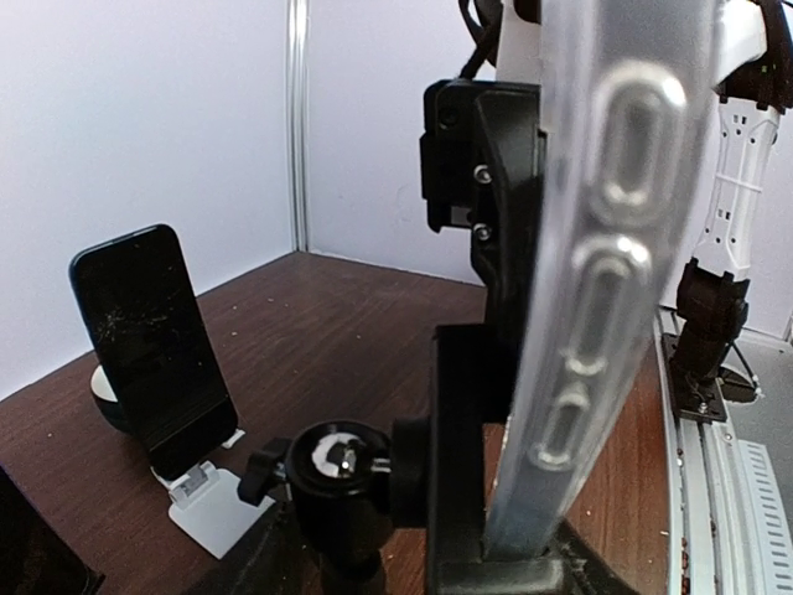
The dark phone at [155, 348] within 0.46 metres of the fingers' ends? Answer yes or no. Yes.
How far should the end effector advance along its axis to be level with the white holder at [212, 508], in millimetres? That'd be 122 millimetres.
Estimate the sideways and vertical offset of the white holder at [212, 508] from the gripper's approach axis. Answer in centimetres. It's 15.3 centimetres to the left and 16.5 centimetres down in the gripper's frame.
